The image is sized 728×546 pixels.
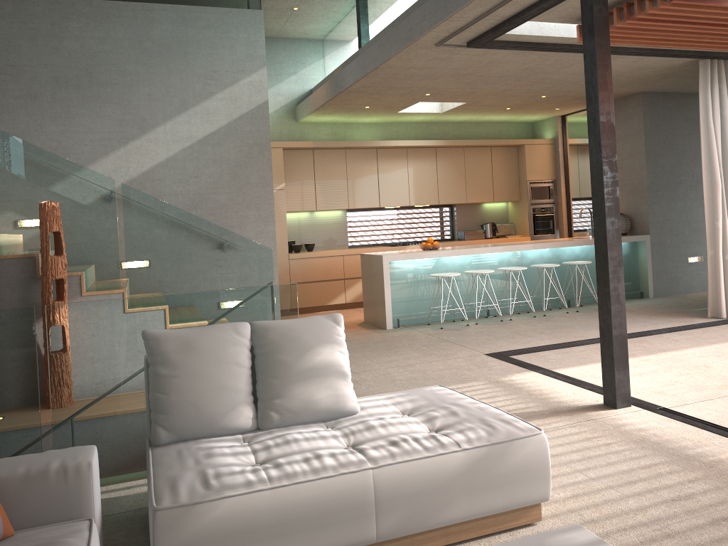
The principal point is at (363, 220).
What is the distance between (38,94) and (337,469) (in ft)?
18.3

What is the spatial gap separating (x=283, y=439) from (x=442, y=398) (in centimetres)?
90

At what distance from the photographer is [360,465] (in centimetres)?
237

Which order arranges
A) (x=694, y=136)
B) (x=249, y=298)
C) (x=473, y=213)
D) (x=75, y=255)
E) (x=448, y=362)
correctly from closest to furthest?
(x=249, y=298) < (x=75, y=255) < (x=448, y=362) < (x=694, y=136) < (x=473, y=213)

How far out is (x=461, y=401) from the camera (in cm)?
311

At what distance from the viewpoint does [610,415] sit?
3979 mm

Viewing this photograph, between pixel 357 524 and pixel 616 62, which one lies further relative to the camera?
pixel 616 62

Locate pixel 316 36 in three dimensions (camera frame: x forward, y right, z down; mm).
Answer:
(9984, -763, -2919)

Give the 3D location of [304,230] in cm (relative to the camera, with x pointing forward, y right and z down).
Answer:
(999, -94, 17)

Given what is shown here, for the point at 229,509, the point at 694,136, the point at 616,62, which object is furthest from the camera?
the point at 694,136

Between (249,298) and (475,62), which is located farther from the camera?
(475,62)

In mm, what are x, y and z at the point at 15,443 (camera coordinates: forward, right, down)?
(3175, -1759, 1127)

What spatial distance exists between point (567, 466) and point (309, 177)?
6.95m

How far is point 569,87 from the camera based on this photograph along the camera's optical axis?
835cm

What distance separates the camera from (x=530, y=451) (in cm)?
259

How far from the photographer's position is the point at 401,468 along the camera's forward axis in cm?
239

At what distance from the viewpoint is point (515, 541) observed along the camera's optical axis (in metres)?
2.04

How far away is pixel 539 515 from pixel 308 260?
273 inches

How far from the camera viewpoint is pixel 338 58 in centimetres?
947

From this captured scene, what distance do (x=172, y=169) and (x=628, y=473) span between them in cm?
530

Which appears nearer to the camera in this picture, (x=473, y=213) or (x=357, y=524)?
(x=357, y=524)

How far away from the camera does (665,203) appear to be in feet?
29.8

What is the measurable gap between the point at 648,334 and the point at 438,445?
186 inches
